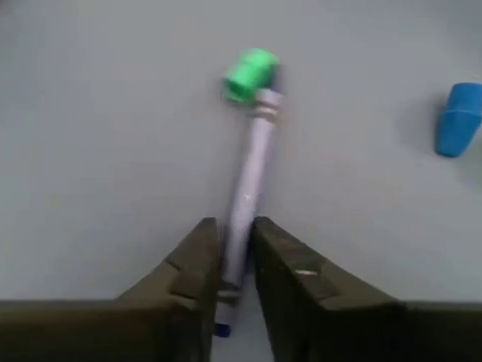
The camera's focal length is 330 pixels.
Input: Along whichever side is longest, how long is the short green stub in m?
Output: 0.020
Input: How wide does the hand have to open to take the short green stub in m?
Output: 0.011
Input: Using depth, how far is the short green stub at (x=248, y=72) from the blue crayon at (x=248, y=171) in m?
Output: 0.031
